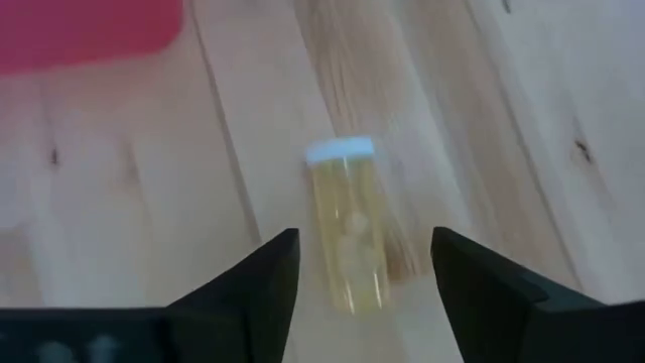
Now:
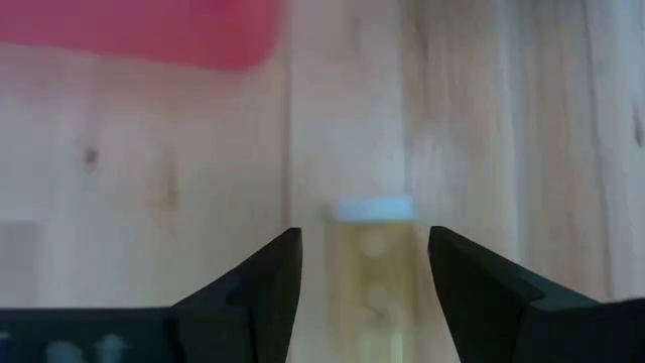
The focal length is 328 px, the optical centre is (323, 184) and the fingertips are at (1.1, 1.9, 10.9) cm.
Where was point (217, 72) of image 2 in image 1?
[139, 58]
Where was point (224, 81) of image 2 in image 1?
[147, 64]
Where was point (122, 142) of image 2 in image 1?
[78, 137]
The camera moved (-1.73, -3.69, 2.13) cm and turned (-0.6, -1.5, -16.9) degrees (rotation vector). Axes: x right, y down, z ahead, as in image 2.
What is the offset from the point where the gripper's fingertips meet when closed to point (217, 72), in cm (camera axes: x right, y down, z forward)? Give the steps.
Same point in image 1: (139, 58)
Lens distortion: small
Corrected for the turn = (139, 58) rotated by (0.6, 1.5, 16.9) degrees = (194, 9)
Parallax in y = 9 - 72 = -63 px
Pixels from centre = 9 - 184 = -175 px
Depth = (focal length * move down - pixels from centre * move ahead) / parallax = (328 * (-3.69) - (-175) * 2.13) / (-63) = (-1210.32 - (-372.75)) / (-63) = -837.57 / (-63) = 13.3 cm
Right of the camera = (x - centre x) * depth / focal length = (217 - 323) * 13.3 / 328 = -4.3 cm
Down from the camera = (y - centre y) * depth / focal length = (72 - 184) * 13.3 / 328 = -4.5 cm
Offset = (right, down, depth) - fingertips = (-4.3, -4.5, 13.3) - (1.1, 1.9, 10.9) = (-5.4, -6.4, 2.4) cm
Is that point where the fingertips would close? no
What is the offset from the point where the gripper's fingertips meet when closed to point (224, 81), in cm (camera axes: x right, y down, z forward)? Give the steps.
Same point in image 1: (147, 64)
Lens distortion: small
Corrected for the turn = (147, 64) rotated by (0.6, 1.5, 16.9) degrees = (199, 17)
Parallax in y = 17 - 81 = -64 px
Pixels from centre = 17 - 184 = -167 px
Depth = (focal length * move down - pixels from centre * move ahead) / parallax = (328 * (-3.69) - (-167) * 2.13) / (-64) = (-1210.32 - (-355.71)) / (-64) = -854.61 / (-64) = 13.4 cm
Right of the camera = (x - centre x) * depth / focal length = (224 - 323) * 13.4 / 328 = -4.0 cm
Down from the camera = (y - centre y) * depth / focal length = (81 - 184) * 13.4 / 328 = -4.2 cm
Offset = (right, down, depth) - fingertips = (-4.0, -4.2, 13.4) - (1.1, 1.9, 10.9) = (-5.1, -6.1, 2.5) cm
Is that point where the fingertips would close? no
